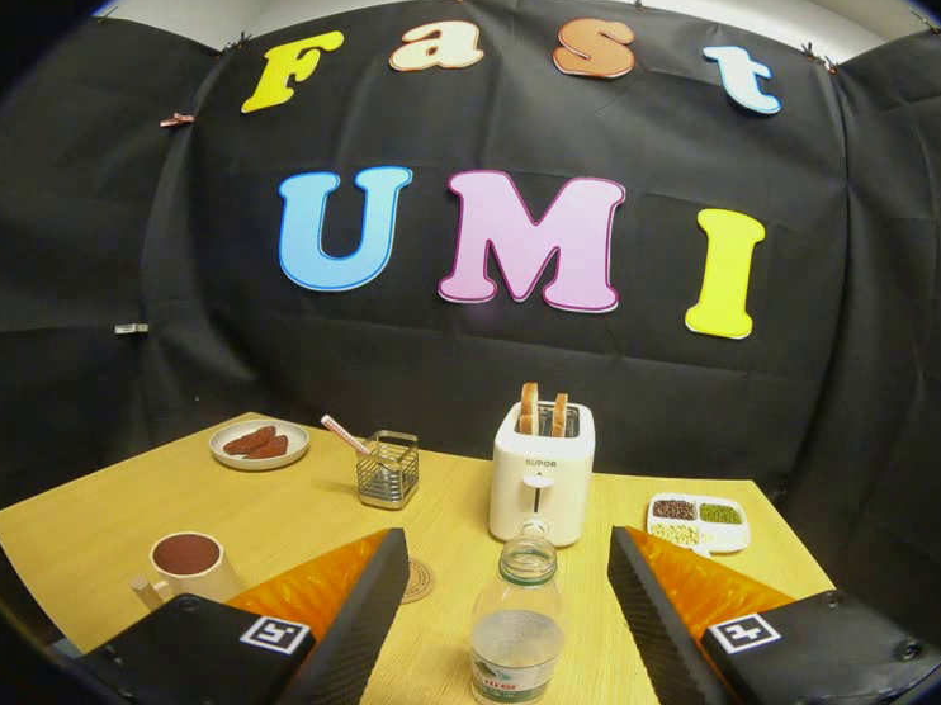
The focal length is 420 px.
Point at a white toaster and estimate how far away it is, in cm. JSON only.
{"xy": [539, 462], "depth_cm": 47.4}
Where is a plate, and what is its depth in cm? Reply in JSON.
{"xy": [241, 427], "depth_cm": 72.0}
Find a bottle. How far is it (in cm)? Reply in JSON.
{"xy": [518, 633], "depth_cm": 18.9}
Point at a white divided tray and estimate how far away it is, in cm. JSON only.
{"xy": [726, 538], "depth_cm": 47.2}
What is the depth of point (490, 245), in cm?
77.8
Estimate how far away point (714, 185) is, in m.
0.726
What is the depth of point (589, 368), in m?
0.800
